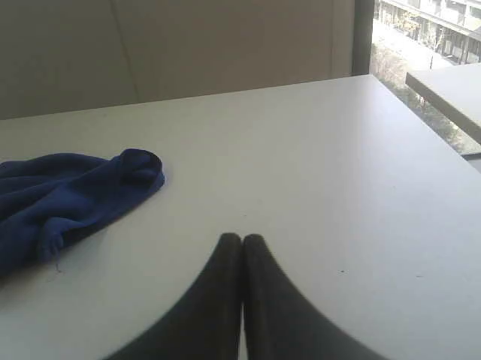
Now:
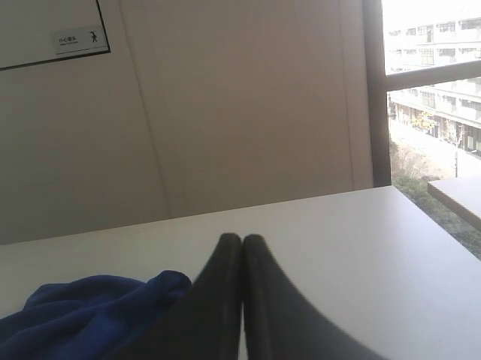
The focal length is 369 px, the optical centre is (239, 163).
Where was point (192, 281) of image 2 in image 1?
[161, 163]
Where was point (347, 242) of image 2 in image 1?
[321, 128]
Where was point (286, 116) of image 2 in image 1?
out of view
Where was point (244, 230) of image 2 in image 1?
[216, 116]
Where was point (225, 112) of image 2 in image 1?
out of view
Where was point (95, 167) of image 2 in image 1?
[51, 46]
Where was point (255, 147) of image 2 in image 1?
[231, 31]
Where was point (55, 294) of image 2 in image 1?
[15, 171]
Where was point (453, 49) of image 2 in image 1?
out of view
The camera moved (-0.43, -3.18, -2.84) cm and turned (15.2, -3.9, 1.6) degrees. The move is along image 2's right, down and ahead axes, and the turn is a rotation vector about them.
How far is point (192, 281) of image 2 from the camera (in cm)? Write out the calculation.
Match in image 1: (161, 163)
Lens distortion: small
With the camera's turn undone = (161, 163) rotated by (-15.2, 3.9, -1.6) degrees = (186, 265)
Parallax in y = 265 - 281 = -16 px
Pixels from centre = 265 - 163 = 102 px
Depth = (focal length * move down - pixels from centre * move ahead) / parallax = (369 * (-3.18) - 102 * (-2.84)) / (-16) = (-1173.42 - (-289.68)) / (-16) = -883.74 / (-16) = 55.2 cm
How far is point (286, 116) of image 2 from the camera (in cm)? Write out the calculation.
Match in image 1: out of view, so can't triangulate
Estimated depth ~ 100.8 cm
